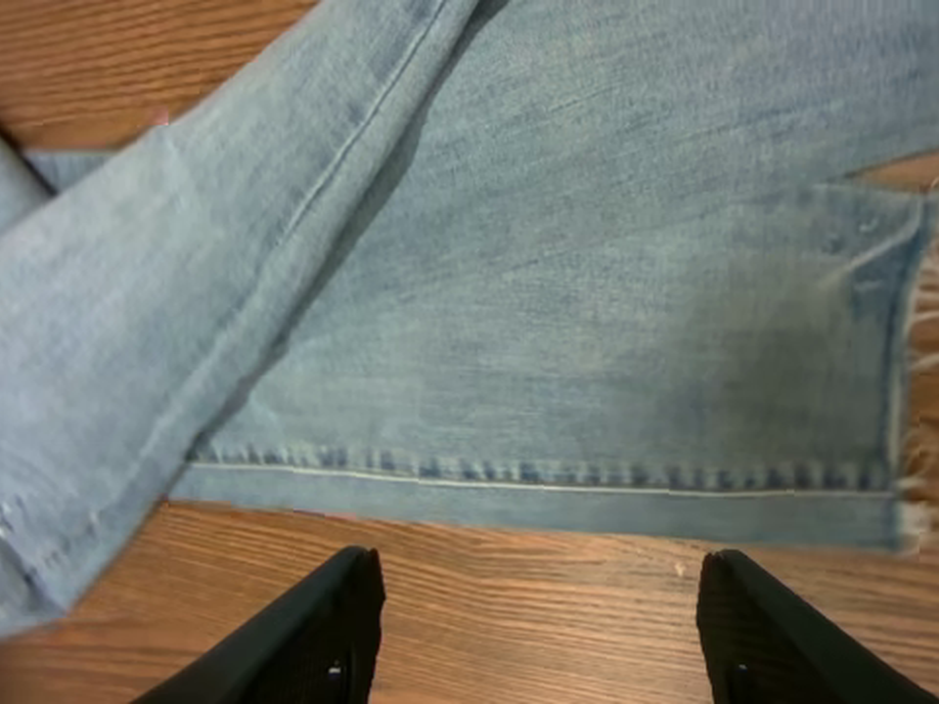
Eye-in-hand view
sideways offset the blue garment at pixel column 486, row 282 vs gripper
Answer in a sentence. Lining my fingers up with the blue garment at pixel column 486, row 282 takes a sideways move of 2.1 centimetres left.
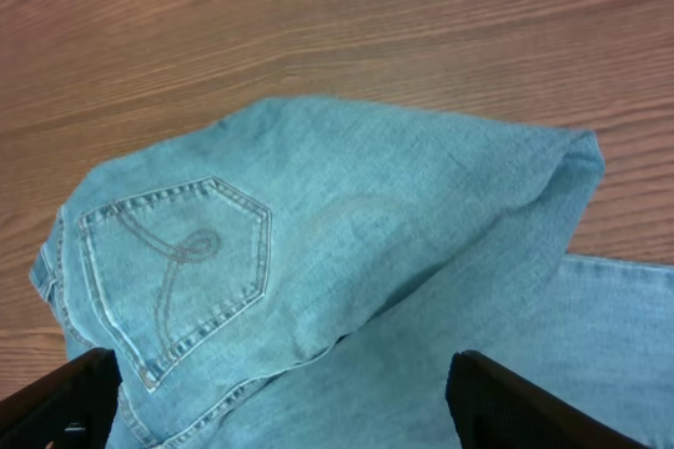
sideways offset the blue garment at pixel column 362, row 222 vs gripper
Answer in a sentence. Lining my fingers up with the blue garment at pixel column 362, row 222 takes a sideways move of 5.0 centimetres right.
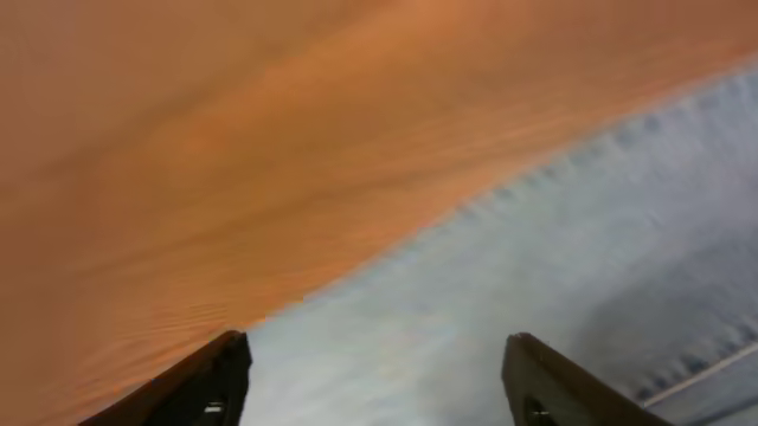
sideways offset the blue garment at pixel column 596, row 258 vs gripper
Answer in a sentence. Lining my fingers up with the blue garment at pixel column 596, row 258 takes a sideways move of 12.4 centimetres right.
